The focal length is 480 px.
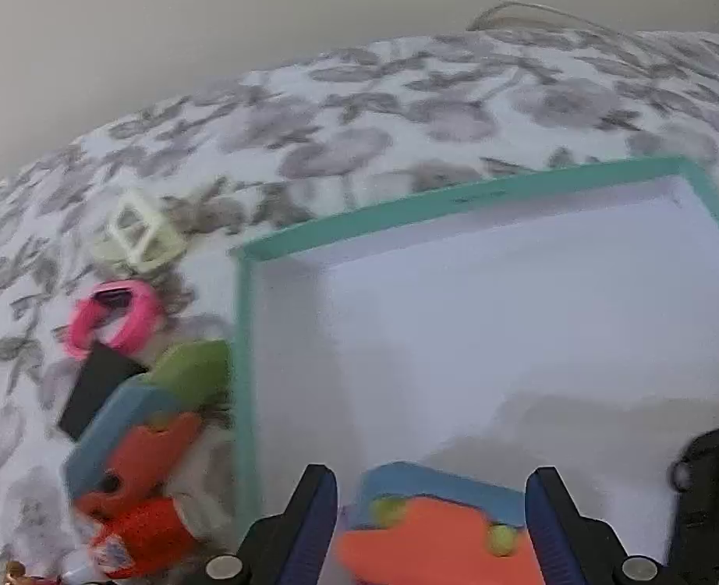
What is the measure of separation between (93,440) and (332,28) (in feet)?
1.25

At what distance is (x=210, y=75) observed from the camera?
0.42 metres

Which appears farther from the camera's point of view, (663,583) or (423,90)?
(423,90)

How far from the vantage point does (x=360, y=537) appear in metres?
0.13

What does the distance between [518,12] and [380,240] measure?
11.88 inches

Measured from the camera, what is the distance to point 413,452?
0.579 ft

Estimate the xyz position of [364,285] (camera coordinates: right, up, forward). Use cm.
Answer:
(0.2, 0.3, 22.6)

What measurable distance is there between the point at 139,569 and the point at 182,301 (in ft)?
0.47

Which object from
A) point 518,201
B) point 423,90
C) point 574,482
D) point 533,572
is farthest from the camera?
point 423,90

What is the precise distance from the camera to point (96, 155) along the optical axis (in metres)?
0.40

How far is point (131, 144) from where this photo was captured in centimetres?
38.4

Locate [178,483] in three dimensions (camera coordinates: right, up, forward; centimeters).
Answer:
(-8.5, -8.3, 19.5)

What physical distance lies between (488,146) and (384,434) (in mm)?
181

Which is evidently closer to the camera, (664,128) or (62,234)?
(664,128)

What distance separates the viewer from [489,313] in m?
0.20

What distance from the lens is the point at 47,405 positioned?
9.51 inches

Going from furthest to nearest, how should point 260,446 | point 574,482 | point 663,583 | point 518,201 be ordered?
point 518,201 > point 260,446 > point 574,482 > point 663,583

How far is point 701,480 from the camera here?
12.4 cm

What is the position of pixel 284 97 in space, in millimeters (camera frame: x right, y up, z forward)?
(-62, 153, 354)

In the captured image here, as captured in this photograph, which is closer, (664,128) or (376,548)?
(376,548)

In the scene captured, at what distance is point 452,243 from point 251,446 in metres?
0.13

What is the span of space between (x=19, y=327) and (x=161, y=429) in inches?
7.81

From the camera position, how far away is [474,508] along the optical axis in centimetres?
13.6
